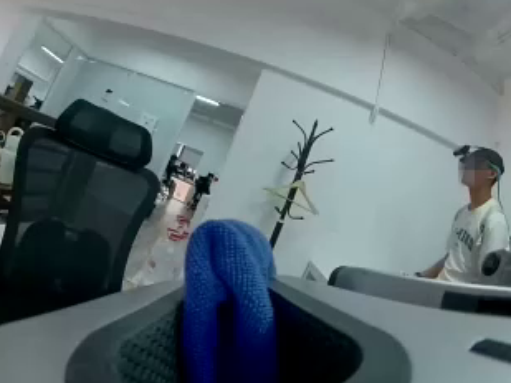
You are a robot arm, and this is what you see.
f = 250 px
Operator: Which sits closer to the camera, the curved black headrest seen at (88, 127) or the blue microfibre cloth, in this frame?
Robot: the blue microfibre cloth
Operator: If you measured the curved black headrest seen at (88, 127) with a tape, what would you get along its longest side (cm)?
Robot: 34.6 centimetres
Operator: Please compute the straight-line distance between the curved black headrest seen at (88, 127) and the blue microfibre cloth seen at (227, 312). (Unit: cm)
Robot: 89.6 centimetres
